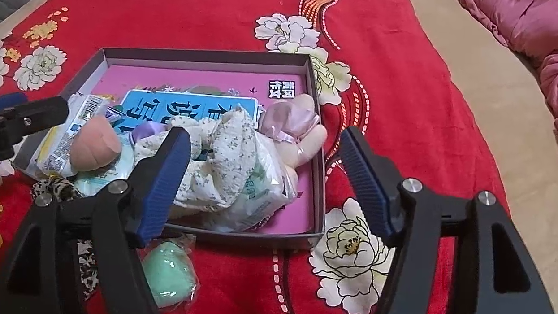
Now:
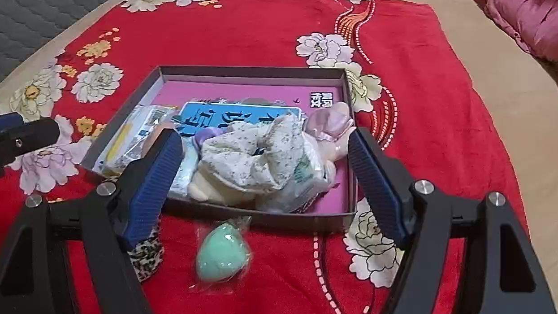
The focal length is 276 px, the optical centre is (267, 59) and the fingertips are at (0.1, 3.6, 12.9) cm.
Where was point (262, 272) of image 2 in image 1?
[213, 298]
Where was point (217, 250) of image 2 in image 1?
[158, 276]
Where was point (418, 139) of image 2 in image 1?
[394, 138]
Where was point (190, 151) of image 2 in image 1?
[126, 151]
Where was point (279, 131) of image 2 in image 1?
[226, 134]
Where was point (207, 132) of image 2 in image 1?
[146, 127]
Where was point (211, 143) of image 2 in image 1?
[146, 144]
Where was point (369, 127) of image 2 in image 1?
[337, 123]
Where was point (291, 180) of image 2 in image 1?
[242, 195]
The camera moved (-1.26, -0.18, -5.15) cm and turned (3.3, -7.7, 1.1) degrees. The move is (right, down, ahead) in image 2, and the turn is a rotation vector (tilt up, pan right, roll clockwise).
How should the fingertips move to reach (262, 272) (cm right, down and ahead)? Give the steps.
Match in image 1: (213, 298)
Lens distortion: too large to triangulate
Depth ≈ 18.8 cm
Right of the camera ≈ -0.4 cm
Down from the camera ≈ 18.6 cm
From the fingertips = (right, down, depth) - fingertips = (-0.4, 18.6, 18.8) - (0.1, 3.6, 12.9) = (-0.5, 15.0, 5.9) cm
Between the fingers? no
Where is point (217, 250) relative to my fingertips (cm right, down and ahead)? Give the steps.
Match in image 1: (158, 276)
Lens distortion: too large to triangulate
Depth ≈ 17.8 cm
Right of the camera ≈ -3.9 cm
Down from the camera ≈ 15.2 cm
From the fingertips = (right, down, depth) - fingertips = (-3.9, 15.2, 17.8) - (0.1, 3.6, 12.9) = (-4.0, 11.6, 4.9) cm
Between the fingers? no
